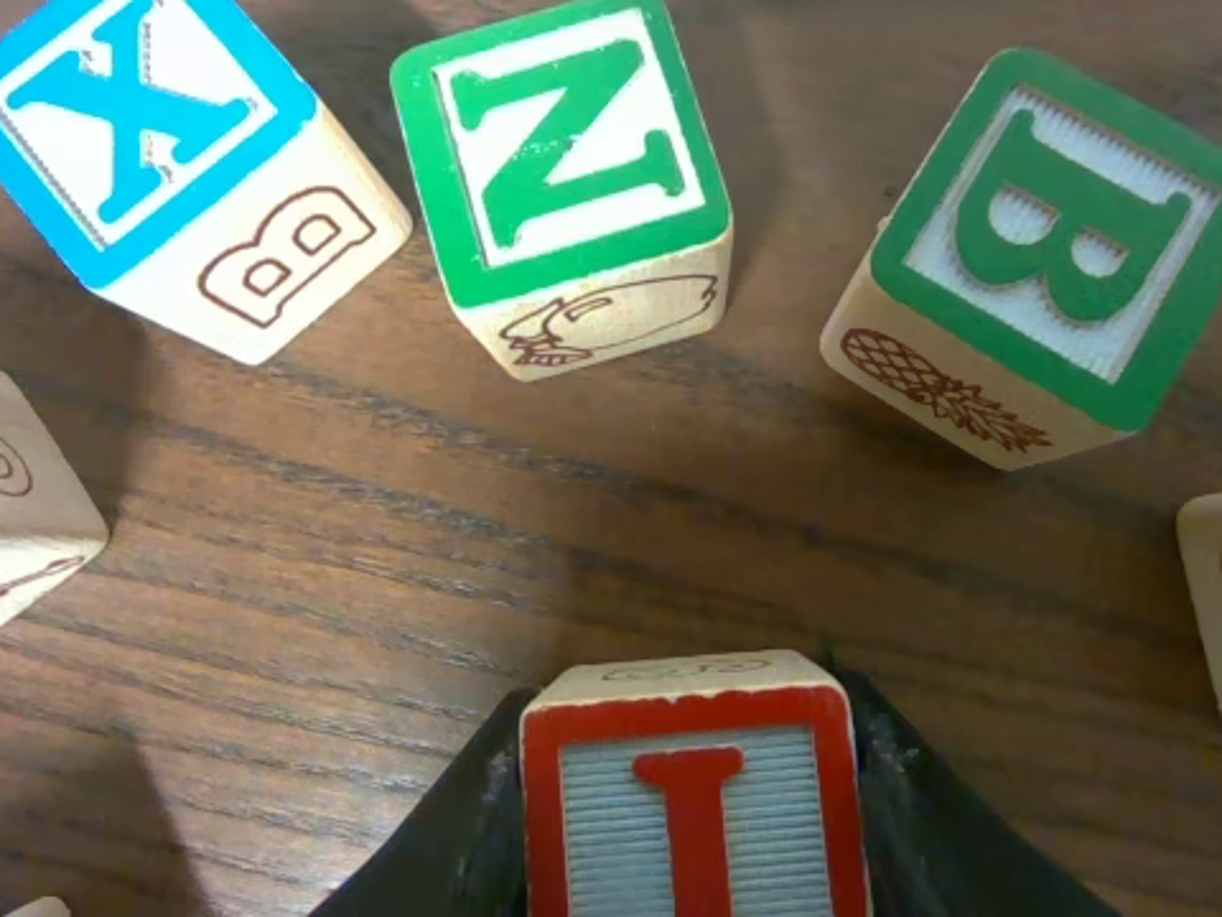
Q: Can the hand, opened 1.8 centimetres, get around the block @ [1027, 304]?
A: no
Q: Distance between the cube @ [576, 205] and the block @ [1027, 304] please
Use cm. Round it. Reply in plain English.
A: Roughly 5 centimetres.
